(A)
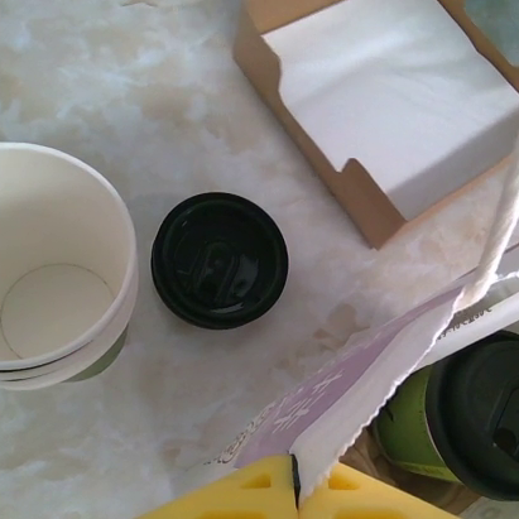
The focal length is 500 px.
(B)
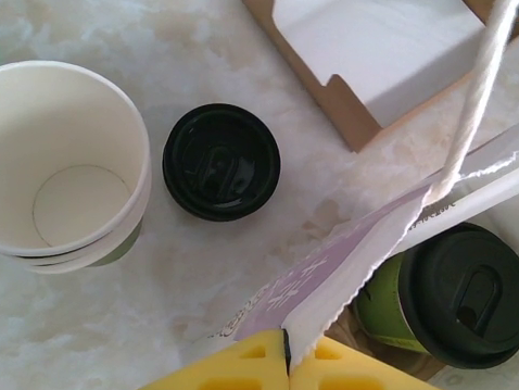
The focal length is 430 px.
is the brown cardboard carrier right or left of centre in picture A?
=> Right
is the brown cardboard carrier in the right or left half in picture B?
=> Right
